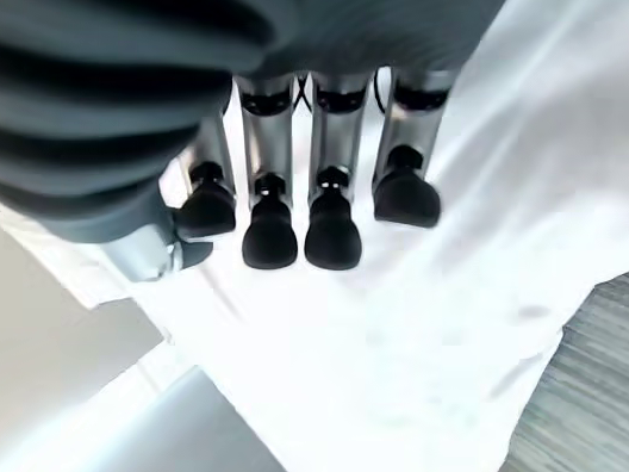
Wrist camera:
(1) Estimate the extra distance from the camera to the surface at [23, 411] compared with the surface at [204, 187]. A rough figure will do.
Solution: 0.93 meters
(2) Check whether the surface at [147, 125] lies at a greater depth than the surface at [386, 163].
Solution: no
(3) Please tell me the depth of the surface at [429, 112] as seen from the camera. A rough figure will do.
Solution: 0.12 meters
(4) Depth estimate for the surface at [128, 202], please. A rough figure will do.
Solution: 0.08 meters
